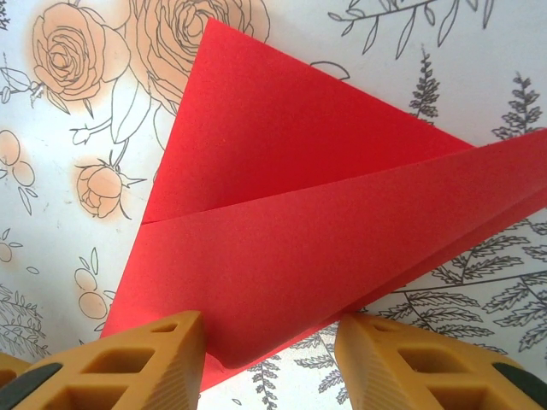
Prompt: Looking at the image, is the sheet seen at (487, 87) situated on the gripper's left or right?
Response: Right

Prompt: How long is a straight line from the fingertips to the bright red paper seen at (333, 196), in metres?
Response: 0.042 m

